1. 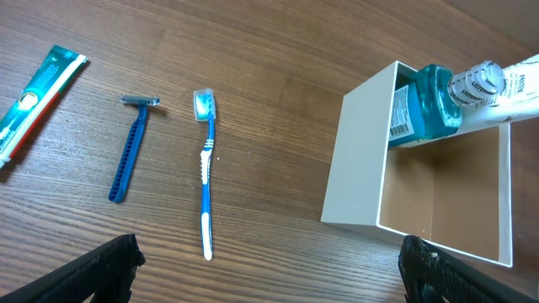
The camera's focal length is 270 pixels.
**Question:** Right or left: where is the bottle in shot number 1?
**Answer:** Right.

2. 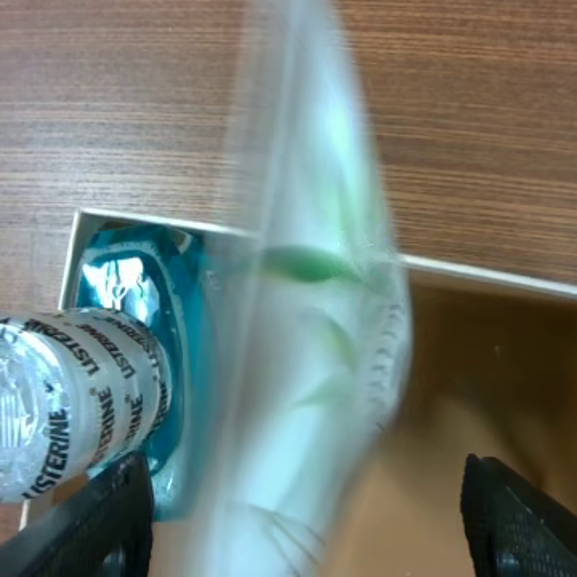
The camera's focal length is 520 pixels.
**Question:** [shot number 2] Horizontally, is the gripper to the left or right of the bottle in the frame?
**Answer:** Right.

